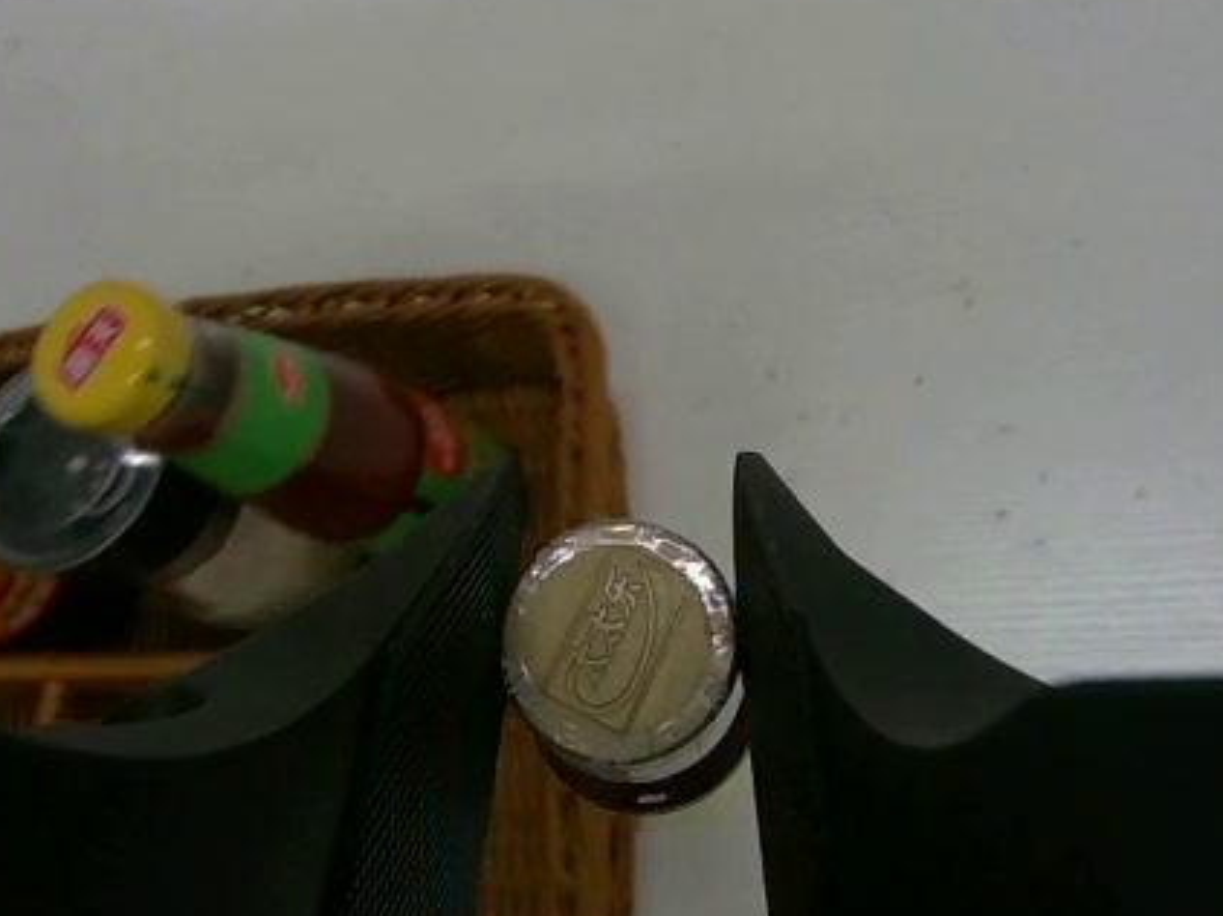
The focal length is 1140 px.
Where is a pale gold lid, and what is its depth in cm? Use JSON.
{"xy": [621, 615], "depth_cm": 12.9}
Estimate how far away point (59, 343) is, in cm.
24.7
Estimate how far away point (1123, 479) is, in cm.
38.1
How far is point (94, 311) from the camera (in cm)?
24.7
